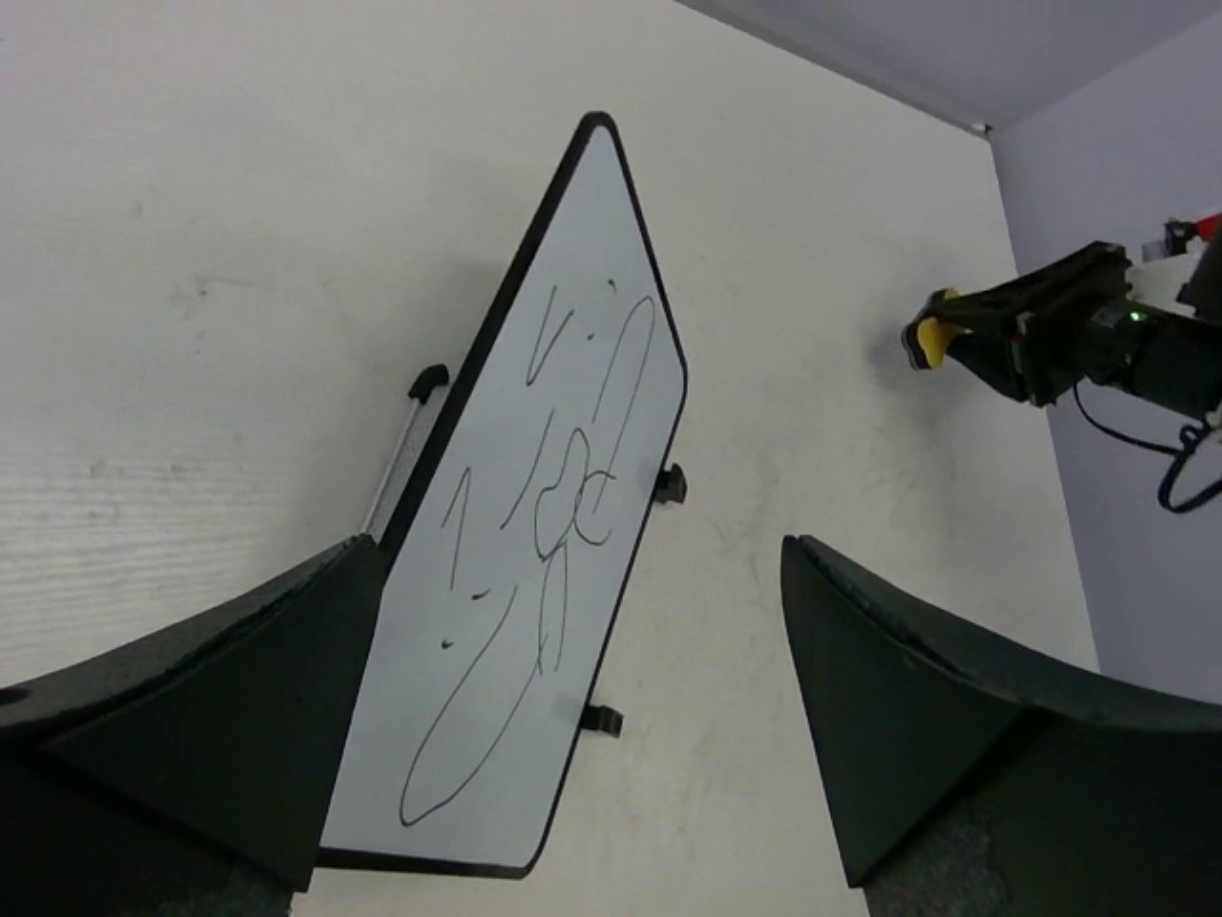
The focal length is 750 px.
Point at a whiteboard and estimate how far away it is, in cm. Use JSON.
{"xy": [524, 507], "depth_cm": 29.8}
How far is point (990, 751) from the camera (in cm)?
6.7
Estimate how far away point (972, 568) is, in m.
0.673
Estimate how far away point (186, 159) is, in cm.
35.7
